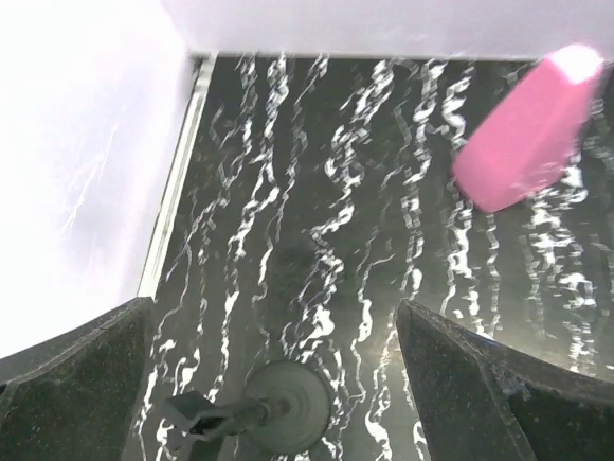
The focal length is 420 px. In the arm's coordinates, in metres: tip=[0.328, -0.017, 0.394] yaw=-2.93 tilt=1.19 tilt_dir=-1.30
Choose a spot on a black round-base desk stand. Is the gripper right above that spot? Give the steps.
Black round-base desk stand: pixel (283, 412)
Going straight down, the gripper lands at: (325, 367)
Error right in the image: about -0.050 m
Error up in the image: about -0.052 m
Image right, in the arm's axes = (cos(yaw), sin(yaw)) = (cos(-2.93), sin(-2.93)) = (-0.978, -0.210)
Image up, in the arm's axes = (-sin(yaw), cos(yaw)) = (0.210, -0.978)
Move = error right * image right + error up * image up = -0.050 * (-0.978, -0.210) + (-0.052) * (0.210, -0.978) = (0.038, 0.061) m
Target = tip + move = (0.328, -0.017) + (0.038, 0.061) = (0.366, 0.044) m
Length of the move = sqrt(0.038^2 + 0.061^2) = 0.072 m
Lined up (within 0.02 m)? 0.072 >= 0.02, so no
